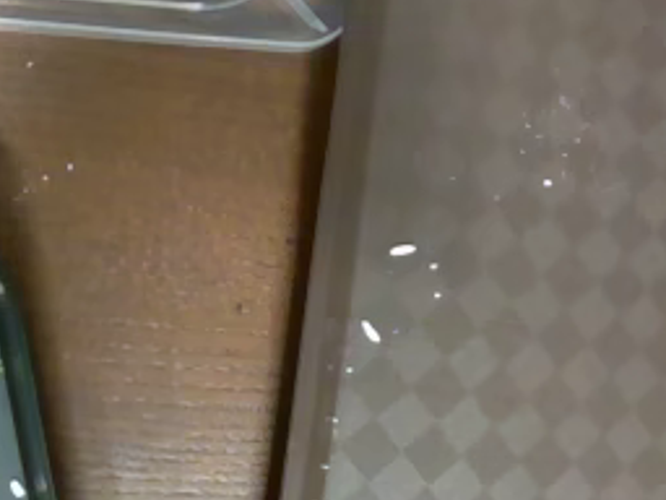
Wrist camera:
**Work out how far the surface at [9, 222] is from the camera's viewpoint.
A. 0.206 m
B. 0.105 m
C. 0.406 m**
A

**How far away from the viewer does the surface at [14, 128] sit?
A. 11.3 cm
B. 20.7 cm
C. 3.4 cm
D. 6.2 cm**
B

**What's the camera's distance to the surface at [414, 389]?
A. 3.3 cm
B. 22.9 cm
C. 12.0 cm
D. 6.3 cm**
B

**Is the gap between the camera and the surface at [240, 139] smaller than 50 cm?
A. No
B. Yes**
B

